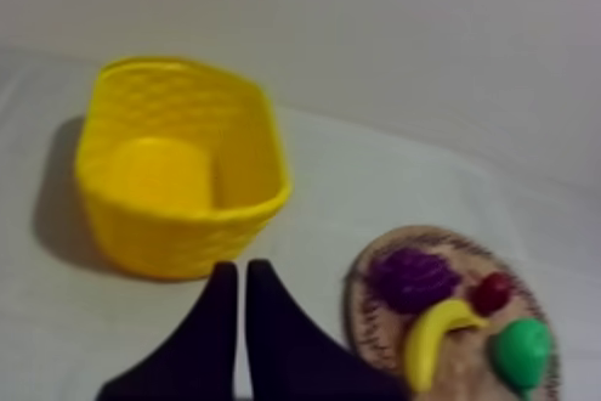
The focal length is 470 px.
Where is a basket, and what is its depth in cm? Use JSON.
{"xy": [180, 169], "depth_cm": 56.4}
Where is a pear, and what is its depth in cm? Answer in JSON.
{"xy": [521, 350], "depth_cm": 43.1}
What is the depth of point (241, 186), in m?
0.509
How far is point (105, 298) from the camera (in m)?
0.412
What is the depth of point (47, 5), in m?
0.619
